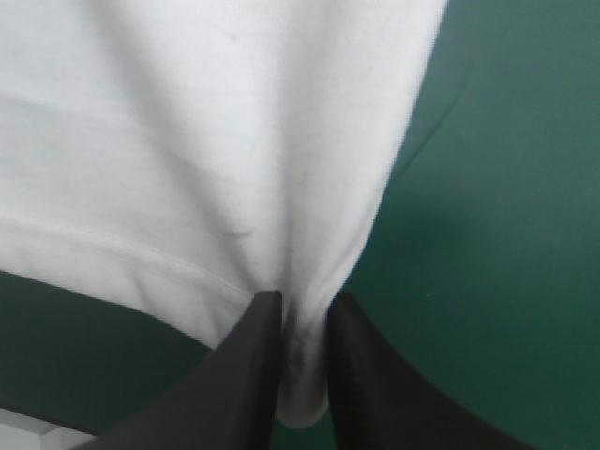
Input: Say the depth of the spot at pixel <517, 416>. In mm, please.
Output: 158 mm
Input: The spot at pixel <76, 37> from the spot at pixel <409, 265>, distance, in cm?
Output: 11.8 cm
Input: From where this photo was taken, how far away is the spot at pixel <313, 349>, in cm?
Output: 11.7 cm
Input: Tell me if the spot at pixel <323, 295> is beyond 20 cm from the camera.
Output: no
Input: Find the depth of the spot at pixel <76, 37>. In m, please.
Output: 0.130 m
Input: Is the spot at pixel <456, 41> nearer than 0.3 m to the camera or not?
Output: yes
